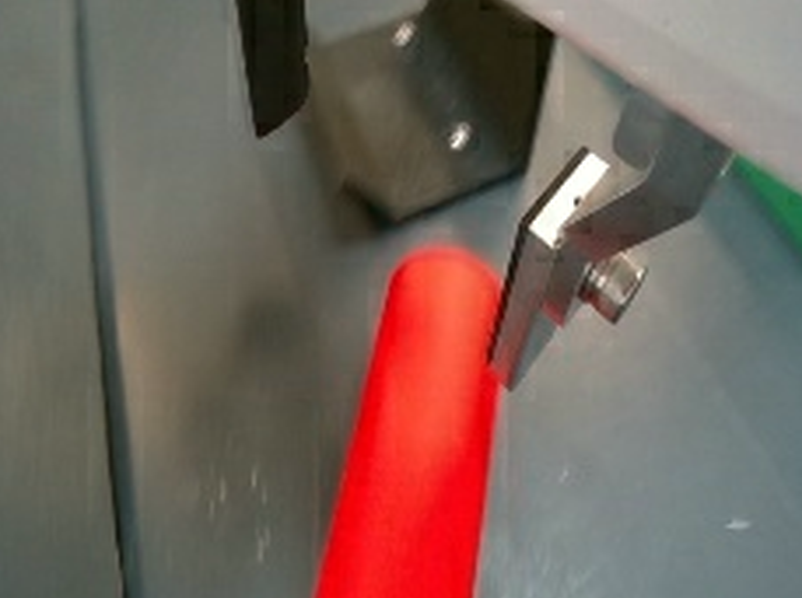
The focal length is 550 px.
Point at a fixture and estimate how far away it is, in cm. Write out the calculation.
Position in the image: (408, 110)
Edge pixels: (382, 22), (498, 181)
Size in the image = √((498 − 382)² + (181 − 22)²) = 197 px
Actual size ≈ 11.9 cm
Depth = focal length × actual size ÷ size in the image = 550 × 11.9 ÷ 197 = 33.2 cm
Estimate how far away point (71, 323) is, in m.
0.241
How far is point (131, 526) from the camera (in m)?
0.219
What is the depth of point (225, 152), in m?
0.312
